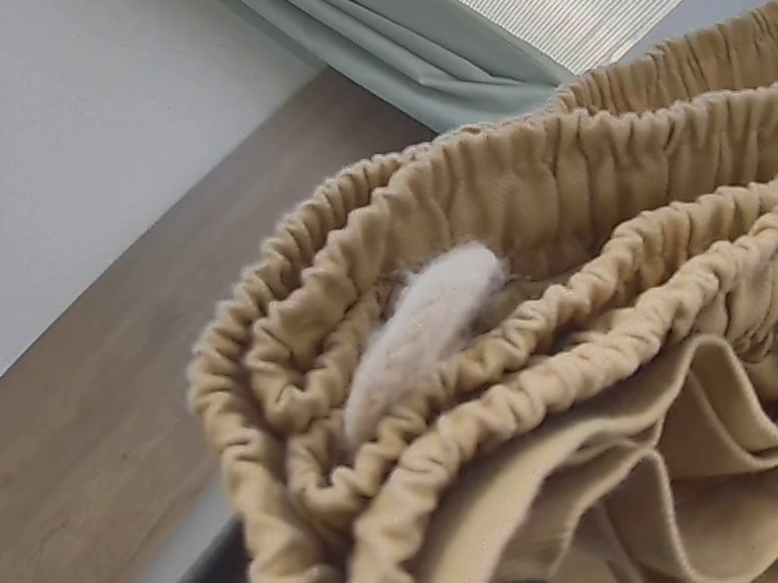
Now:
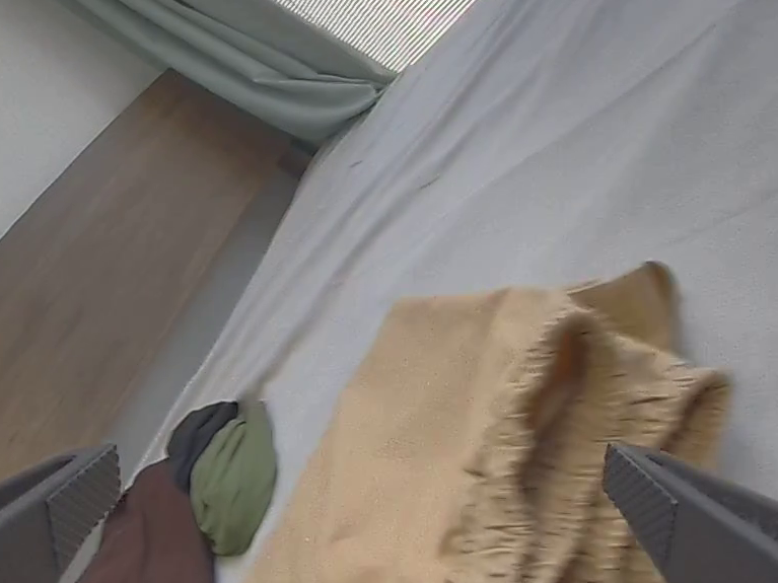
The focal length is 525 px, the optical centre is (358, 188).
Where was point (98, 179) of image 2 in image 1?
[245, 184]
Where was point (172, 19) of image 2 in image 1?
[331, 13]
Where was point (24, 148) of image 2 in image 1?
[168, 146]
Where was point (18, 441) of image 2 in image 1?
[132, 460]
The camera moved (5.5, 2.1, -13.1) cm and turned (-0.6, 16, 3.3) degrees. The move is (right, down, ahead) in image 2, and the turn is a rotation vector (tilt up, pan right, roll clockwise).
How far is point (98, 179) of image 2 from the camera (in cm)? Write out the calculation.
Match in image 1: (245, 184)
Lens distortion: too large to triangulate
Depth by eye ≈ 111.2 cm
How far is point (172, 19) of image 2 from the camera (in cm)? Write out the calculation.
Match in image 1: (331, 13)
Lens distortion: too large to triangulate
Depth by eye ≈ 120.2 cm
